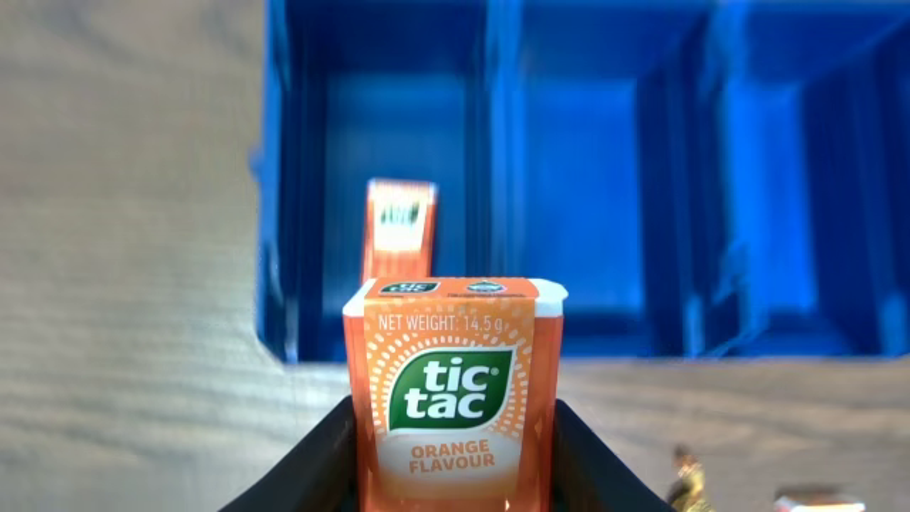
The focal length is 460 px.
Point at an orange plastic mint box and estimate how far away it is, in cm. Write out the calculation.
Location: (452, 339)
Edge pixels: (353, 394), (555, 394)
Span in pixels = 555 − 353 = 202 px
Physical span ≈ 3.3 cm
Depth = focal length × physical span / span in pixels = 460 × 3.3 / 202 = 7.5 cm
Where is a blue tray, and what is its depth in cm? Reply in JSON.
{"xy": [659, 142], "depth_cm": 24.5}
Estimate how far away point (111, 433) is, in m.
0.24
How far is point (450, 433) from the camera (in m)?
0.07
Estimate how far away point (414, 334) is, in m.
0.07
